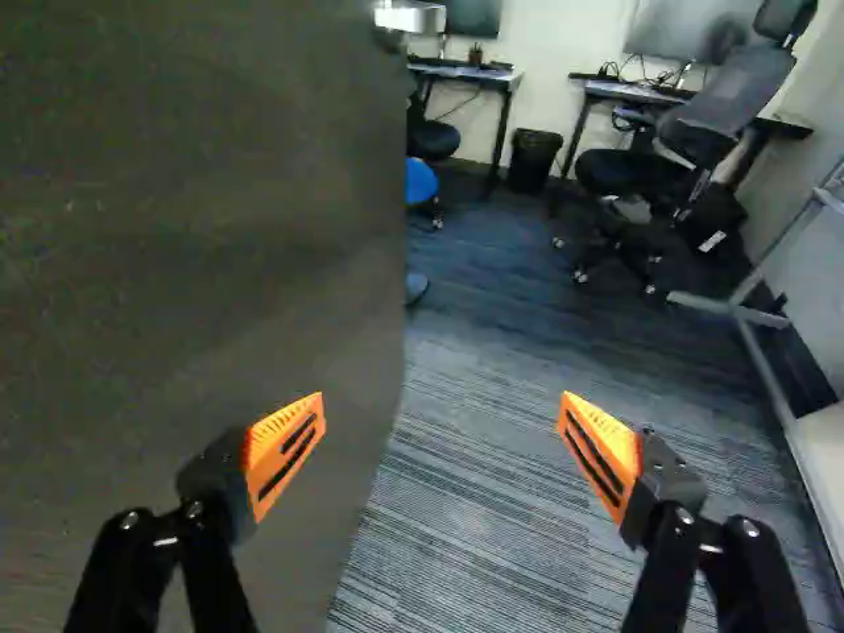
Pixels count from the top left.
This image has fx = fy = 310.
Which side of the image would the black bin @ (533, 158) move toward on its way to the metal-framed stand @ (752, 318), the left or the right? right
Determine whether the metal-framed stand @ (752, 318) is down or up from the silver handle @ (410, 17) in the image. down
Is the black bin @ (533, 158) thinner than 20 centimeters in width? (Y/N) N
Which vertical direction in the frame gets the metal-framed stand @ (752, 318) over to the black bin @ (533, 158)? up
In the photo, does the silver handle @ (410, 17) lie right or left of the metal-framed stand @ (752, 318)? left
